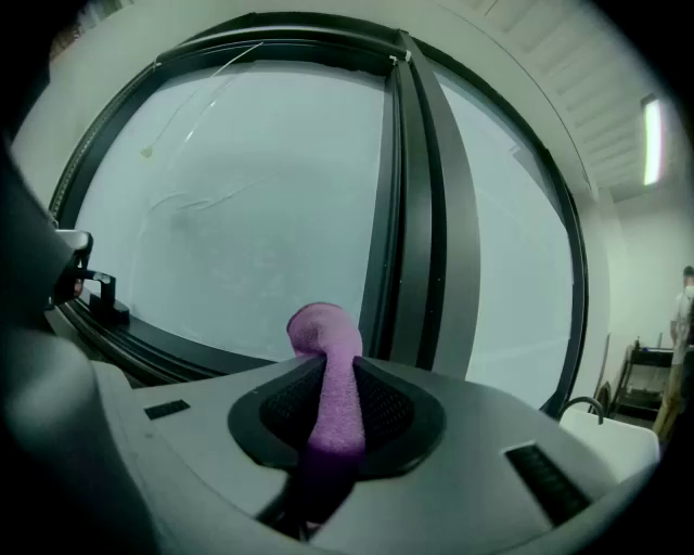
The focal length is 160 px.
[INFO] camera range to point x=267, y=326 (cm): 18
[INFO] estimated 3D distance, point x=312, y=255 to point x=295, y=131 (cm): 23
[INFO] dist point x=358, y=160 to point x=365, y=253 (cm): 16
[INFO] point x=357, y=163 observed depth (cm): 24
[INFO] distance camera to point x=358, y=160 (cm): 24
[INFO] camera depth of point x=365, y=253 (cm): 23
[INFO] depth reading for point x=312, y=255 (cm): 21
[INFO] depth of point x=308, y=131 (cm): 23
